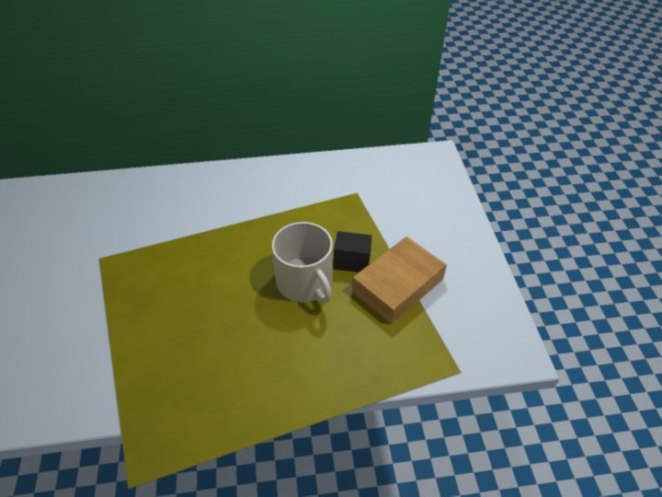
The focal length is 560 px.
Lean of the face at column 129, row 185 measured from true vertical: 90°
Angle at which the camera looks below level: 49°
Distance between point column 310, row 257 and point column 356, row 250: 8.9 cm
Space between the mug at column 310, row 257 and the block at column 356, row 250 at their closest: 0.6 cm
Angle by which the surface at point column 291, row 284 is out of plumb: 0°
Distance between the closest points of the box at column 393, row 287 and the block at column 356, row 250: 0.9 cm
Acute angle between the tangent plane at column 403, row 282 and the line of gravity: 90°
